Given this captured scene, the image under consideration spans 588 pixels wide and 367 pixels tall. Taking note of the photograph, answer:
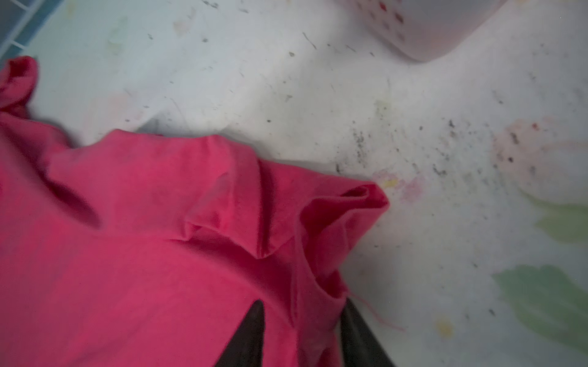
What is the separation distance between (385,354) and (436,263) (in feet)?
0.21

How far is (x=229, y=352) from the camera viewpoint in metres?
0.06

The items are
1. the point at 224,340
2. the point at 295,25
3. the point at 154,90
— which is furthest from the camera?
the point at 154,90

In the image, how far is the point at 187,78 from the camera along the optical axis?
18.6cm

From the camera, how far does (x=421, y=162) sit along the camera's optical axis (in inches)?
4.55

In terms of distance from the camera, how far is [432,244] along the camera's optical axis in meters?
0.11

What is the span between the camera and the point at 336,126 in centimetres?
13.5

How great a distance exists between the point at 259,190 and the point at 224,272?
57 mm

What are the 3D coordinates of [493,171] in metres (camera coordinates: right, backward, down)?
(0.099, -0.104, -0.009)

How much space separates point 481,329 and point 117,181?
0.23 meters

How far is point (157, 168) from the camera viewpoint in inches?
5.72

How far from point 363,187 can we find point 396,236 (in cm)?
3.1

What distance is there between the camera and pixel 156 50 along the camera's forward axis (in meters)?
0.21

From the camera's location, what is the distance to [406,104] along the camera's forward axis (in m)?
0.12

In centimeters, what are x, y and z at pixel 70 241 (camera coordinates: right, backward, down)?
(-22.0, -19.8, 4.5)

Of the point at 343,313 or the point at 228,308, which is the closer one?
the point at 343,313

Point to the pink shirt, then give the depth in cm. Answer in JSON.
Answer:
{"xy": [159, 238], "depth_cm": 14.2}

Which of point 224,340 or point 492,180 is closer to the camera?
point 492,180
